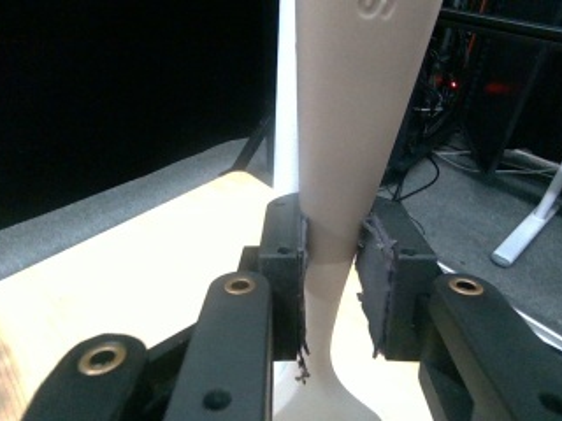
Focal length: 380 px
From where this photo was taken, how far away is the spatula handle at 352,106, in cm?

6.8 centimeters.

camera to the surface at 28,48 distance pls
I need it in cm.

110.2 centimeters.

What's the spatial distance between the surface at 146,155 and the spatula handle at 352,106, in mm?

1560 millimeters.

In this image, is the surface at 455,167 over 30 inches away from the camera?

Yep.

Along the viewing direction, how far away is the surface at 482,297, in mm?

66 millimeters.

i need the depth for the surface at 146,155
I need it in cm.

151.9 centimeters.

